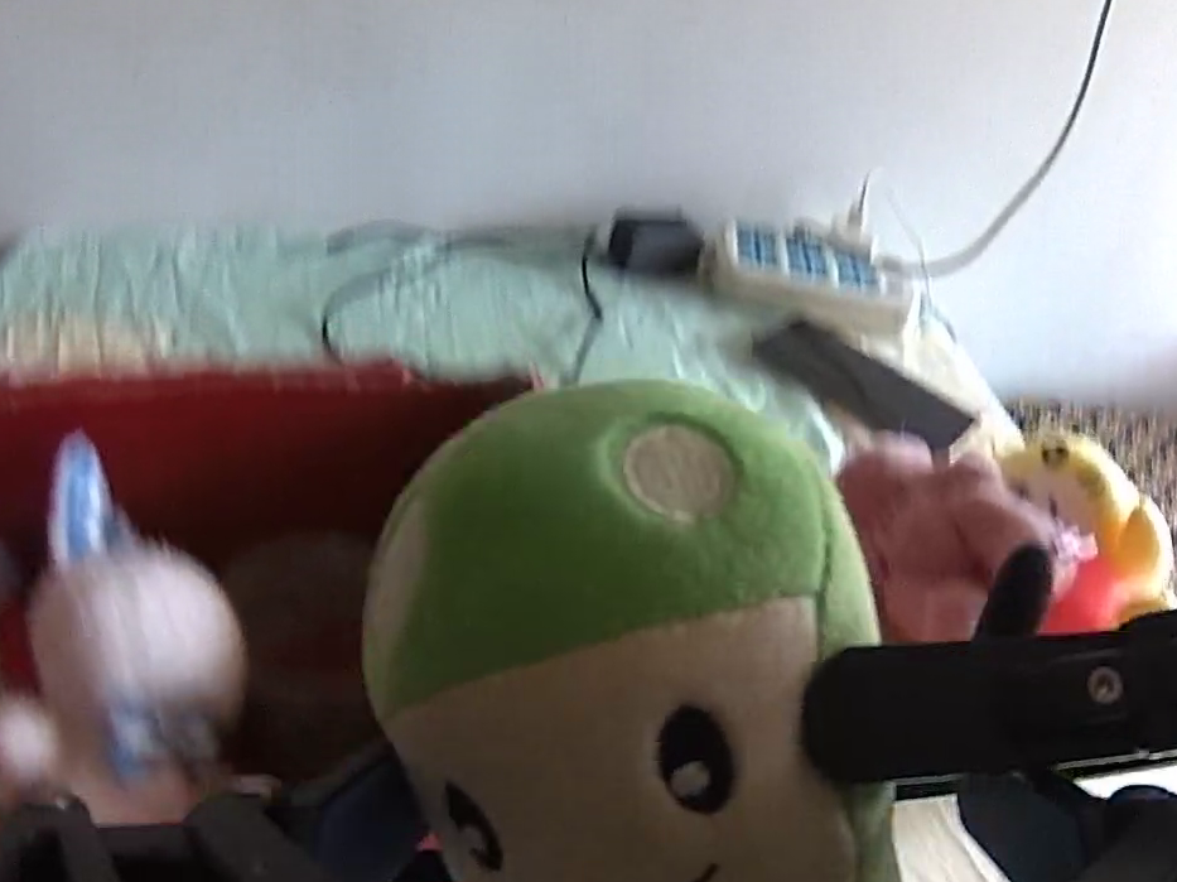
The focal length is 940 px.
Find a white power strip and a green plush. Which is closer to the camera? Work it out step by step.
White power strip: pixel (828, 278), depth ~ 71.4 cm
Green plush: pixel (632, 688), depth ~ 10.6 cm
Comparison: 10.6 < 71.4
Answer: green plush
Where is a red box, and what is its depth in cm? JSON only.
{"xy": [212, 461], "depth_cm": 33.0}
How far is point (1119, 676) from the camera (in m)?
0.097
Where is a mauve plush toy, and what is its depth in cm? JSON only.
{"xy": [940, 529], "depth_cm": 44.4}
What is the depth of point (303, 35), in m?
0.559
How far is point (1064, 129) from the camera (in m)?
0.797
